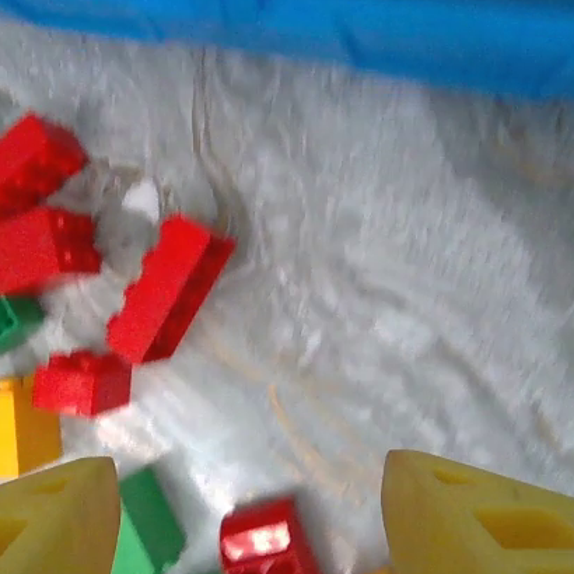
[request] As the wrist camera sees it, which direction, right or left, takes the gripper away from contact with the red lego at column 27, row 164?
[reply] right
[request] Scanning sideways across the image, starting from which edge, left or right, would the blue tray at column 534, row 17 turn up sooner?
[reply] right
